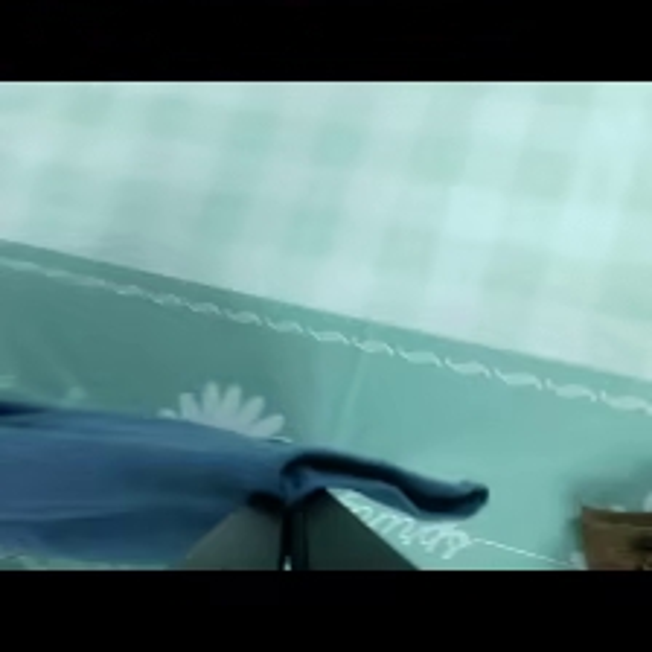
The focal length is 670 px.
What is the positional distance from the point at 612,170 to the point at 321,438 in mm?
284

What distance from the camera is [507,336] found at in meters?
0.473

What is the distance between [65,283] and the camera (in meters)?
0.561

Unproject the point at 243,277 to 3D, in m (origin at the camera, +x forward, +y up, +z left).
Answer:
(0.527, 0.067, 0.032)

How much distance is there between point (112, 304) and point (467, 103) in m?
0.322

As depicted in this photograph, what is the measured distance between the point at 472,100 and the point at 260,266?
8.14 inches

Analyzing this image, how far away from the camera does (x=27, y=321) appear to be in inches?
22.15

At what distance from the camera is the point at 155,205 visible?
55.7cm

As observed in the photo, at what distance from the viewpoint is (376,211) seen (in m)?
0.514

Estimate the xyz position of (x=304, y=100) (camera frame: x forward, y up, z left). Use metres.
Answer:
(0.545, 0.214, -0.017)

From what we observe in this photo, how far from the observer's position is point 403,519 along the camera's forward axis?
0.464 metres

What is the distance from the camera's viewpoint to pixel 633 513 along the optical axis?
1.410 feet

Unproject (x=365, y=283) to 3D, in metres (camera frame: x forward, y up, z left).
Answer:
(0.505, 0.059, -0.062)

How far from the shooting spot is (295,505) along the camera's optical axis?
7.02 inches

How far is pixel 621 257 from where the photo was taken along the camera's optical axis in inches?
18.37

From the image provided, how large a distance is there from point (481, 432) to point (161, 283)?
10.76 inches

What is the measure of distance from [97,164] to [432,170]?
0.284 m

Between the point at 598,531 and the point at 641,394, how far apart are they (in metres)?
0.097
